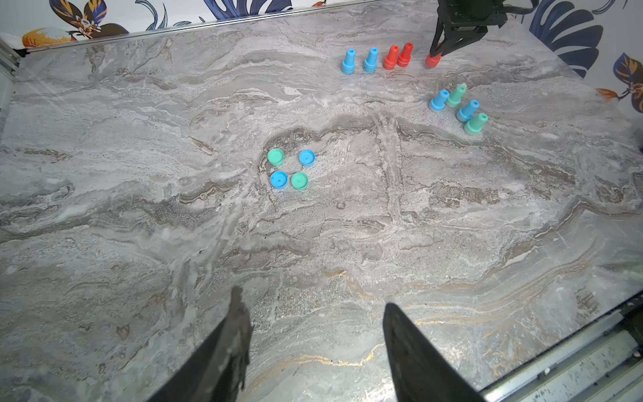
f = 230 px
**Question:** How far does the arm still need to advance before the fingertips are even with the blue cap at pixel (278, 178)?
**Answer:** Roughly 25.5 centimetres ahead of the tips.

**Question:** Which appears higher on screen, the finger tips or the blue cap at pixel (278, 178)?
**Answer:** The blue cap at pixel (278, 178) is higher in the 2D image.

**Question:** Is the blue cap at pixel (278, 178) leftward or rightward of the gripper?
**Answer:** Left!

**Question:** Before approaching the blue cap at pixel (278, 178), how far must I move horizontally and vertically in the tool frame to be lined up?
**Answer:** Go 5.9 centimetres left and 5.4 centimetres down.

